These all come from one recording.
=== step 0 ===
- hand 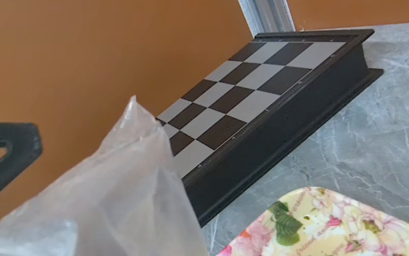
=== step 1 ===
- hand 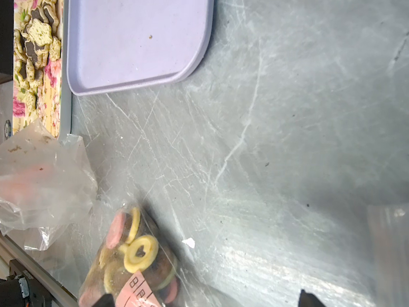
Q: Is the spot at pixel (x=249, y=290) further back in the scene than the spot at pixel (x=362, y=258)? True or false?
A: True.
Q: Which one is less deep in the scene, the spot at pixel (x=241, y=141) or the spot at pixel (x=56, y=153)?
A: The spot at pixel (x=241, y=141).
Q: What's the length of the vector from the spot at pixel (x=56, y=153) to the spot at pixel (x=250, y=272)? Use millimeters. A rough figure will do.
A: About 202 mm.
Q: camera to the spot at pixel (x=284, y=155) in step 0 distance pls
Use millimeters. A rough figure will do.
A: About 304 mm.
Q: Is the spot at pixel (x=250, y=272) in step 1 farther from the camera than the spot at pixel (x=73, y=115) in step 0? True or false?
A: False.
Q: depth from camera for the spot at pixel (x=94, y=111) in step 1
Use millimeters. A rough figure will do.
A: About 292 mm.
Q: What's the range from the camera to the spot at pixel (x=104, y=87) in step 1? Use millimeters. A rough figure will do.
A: About 274 mm.
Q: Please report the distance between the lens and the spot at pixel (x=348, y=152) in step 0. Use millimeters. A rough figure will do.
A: About 277 mm.
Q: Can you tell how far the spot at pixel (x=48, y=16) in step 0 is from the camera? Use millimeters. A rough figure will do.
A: About 413 mm.
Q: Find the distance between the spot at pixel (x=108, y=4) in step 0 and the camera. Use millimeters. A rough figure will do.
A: About 448 mm.
